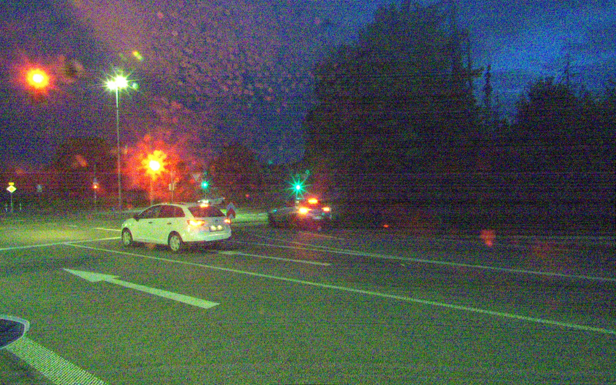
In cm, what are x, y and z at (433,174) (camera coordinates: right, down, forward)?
(699, -129, 1754)

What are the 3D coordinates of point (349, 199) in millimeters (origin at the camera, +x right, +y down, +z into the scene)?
(3292, 72, 24955)

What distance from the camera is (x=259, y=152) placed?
69.0 m

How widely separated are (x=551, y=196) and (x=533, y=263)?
8539 mm

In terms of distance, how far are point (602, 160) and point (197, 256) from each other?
16615mm

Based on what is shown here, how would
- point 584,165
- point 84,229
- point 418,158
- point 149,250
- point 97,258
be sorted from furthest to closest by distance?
point 418,158
point 84,229
point 584,165
point 149,250
point 97,258

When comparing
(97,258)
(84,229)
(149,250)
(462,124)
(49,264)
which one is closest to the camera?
(49,264)

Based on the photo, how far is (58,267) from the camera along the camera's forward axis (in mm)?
7062

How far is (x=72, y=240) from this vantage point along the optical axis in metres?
11.6

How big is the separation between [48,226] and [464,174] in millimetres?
22609

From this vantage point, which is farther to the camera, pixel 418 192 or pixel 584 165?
pixel 418 192

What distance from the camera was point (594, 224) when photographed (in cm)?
1298

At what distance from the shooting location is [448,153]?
18680 mm

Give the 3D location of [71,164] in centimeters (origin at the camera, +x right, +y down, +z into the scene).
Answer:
(-3630, -502, 4820)

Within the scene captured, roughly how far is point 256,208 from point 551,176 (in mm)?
29092

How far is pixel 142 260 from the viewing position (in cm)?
793

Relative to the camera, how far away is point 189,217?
8.97 m

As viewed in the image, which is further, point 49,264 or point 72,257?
point 72,257

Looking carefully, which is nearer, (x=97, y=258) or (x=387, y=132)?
(x=97, y=258)

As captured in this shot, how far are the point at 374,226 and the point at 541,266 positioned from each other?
11673 mm

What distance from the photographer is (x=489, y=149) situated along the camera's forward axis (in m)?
16.4

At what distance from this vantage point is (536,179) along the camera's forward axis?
1463 centimetres

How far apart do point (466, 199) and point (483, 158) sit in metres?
2.16
